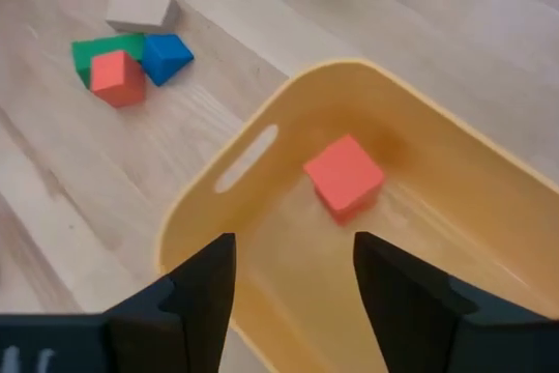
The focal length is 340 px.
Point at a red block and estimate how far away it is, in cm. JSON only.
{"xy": [344, 171], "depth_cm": 17.2}
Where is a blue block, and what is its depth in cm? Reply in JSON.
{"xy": [167, 53], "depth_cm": 26.1}
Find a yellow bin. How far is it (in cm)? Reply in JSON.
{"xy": [468, 210], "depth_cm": 18.2}
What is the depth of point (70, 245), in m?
0.265
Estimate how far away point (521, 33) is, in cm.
21.4
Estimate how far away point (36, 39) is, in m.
0.324
